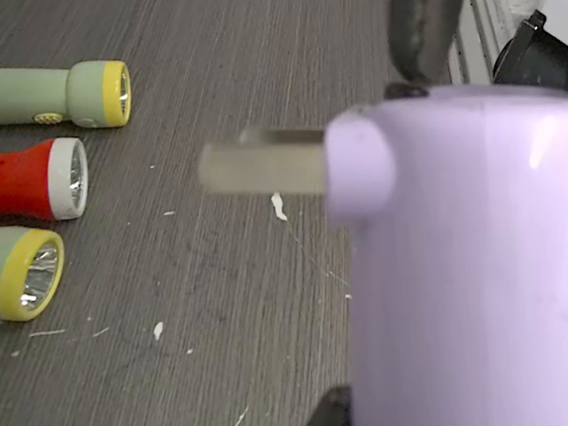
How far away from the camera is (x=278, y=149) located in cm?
7.2

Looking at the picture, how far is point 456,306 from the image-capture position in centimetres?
6.6

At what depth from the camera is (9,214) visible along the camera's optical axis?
450 mm

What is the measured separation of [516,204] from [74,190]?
0.412m

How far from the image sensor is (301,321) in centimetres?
41.4

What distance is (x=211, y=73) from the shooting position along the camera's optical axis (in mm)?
555

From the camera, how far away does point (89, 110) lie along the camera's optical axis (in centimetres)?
47.4

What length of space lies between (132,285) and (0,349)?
6.7 centimetres

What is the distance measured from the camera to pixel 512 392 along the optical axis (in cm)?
6.8

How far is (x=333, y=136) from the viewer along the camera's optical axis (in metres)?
0.069

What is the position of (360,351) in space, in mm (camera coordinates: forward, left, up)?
(77, -10, -15)

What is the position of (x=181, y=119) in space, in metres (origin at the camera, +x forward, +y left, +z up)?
(0.516, 0.076, 0.073)

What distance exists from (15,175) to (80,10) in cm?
23.3

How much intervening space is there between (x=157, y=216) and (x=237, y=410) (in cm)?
14.1

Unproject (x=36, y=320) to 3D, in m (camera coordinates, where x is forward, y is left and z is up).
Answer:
(0.413, 0.130, -0.051)

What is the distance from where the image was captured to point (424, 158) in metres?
0.065

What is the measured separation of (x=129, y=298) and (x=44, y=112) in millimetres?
146

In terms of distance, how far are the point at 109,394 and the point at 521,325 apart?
0.348m
